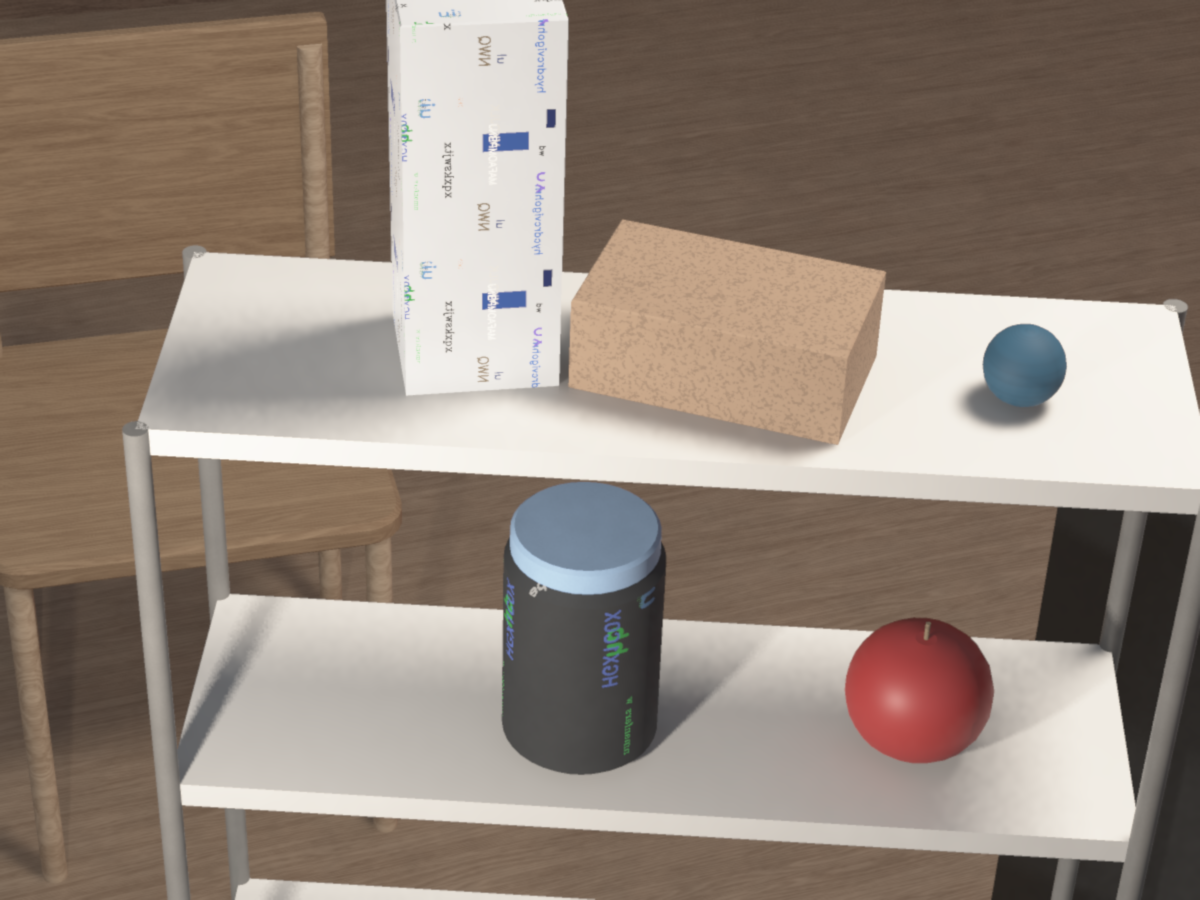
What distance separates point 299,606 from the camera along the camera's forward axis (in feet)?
4.850

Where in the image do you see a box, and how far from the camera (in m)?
[477, 191], 1.192 m

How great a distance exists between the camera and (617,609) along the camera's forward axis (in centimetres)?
130.5

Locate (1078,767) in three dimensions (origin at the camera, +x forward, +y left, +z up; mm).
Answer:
(1392, -253, -168)

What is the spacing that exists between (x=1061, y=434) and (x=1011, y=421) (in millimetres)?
24

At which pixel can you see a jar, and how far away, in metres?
(582, 628), 1.309 metres

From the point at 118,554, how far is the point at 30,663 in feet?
0.545

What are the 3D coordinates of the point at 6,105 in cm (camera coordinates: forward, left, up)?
(283.6, 63.8, 37.1)

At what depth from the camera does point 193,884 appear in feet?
9.814

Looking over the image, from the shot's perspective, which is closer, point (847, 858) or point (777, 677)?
point (777, 677)

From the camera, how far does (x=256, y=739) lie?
139.0 cm

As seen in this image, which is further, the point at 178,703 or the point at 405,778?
the point at 178,703

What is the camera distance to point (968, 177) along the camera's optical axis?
430.7 cm

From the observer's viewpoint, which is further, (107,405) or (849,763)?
(107,405)

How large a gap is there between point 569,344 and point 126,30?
166.6 centimetres

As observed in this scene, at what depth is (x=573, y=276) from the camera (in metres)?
1.342

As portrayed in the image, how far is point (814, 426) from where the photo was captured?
1.230m

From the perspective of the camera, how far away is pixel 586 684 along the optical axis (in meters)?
1.331

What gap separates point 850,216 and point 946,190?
0.185 meters
